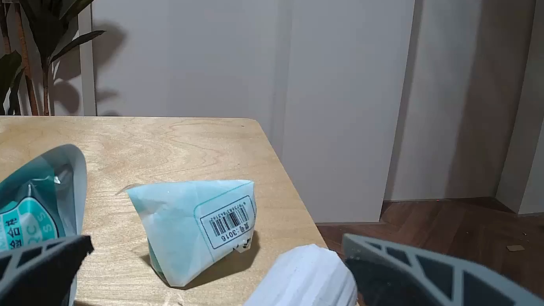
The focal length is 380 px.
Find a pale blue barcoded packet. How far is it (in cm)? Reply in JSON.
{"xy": [192, 221], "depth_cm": 21.9}
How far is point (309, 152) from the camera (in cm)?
159.1
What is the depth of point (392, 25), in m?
1.457
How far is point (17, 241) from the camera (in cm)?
13.6
